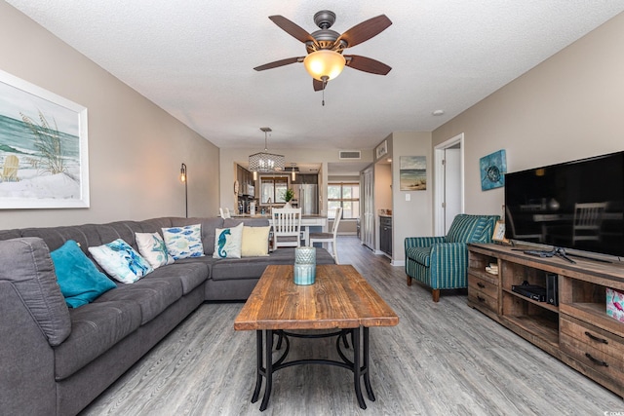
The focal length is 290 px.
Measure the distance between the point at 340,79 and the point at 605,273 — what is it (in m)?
2.72

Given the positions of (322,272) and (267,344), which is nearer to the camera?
(267,344)

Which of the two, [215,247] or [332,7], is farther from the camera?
[215,247]

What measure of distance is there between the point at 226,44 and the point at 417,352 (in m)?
2.92

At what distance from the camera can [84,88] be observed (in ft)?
8.71

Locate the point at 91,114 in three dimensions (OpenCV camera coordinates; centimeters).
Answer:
(-207, -88, 274)

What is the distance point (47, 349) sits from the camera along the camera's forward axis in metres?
1.29

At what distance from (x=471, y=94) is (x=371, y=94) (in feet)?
4.16

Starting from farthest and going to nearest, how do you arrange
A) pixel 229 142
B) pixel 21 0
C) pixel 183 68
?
pixel 229 142 > pixel 183 68 > pixel 21 0

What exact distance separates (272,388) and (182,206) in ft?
11.9

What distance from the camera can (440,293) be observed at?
372 centimetres

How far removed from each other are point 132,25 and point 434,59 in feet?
8.47

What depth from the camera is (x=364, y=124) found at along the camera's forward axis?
193 inches

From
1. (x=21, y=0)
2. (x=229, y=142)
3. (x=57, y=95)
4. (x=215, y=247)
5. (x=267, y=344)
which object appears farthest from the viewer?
(x=229, y=142)

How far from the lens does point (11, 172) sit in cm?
202

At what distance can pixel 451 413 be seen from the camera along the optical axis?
5.06ft

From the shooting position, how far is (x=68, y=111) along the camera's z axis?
8.09ft

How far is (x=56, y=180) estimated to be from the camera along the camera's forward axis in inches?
93.1

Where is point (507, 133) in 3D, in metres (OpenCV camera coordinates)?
(2.26, -0.86, 3.38)

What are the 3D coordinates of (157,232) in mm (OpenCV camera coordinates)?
(-1758, 277, 3320)

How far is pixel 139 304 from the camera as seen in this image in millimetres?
1930

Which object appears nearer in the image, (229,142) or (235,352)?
(235,352)

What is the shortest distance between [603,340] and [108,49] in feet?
13.8
